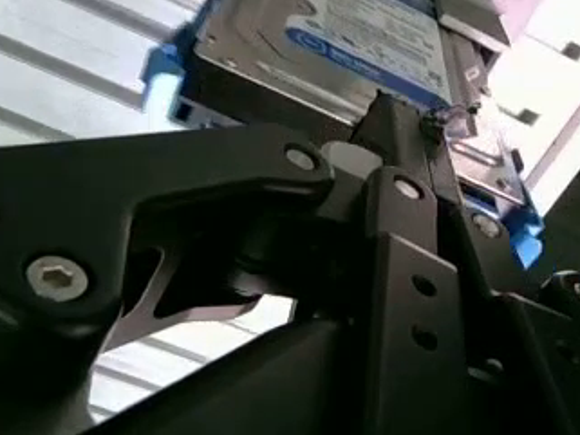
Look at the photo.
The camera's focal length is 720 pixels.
**Question:** In this picture, how far from the camera is point (170, 13)?
**Answer:** It's 33.9 cm away.

**Question:** Let me know whether point (497, 199) is farther from the camera than 50 cm.
**Answer:** no

**Question:** In this picture, how far from the camera is point (391, 69)?
**Answer:** The depth is 22.5 cm.

**Question:** Which is the closer of the two, point (537, 18) or point (309, 323)?
**Answer:** Going with point (309, 323).

**Question:** Compute the depth of point (129, 27) in camera coordinates.
**Answer:** Somewhere near 34.5 cm.

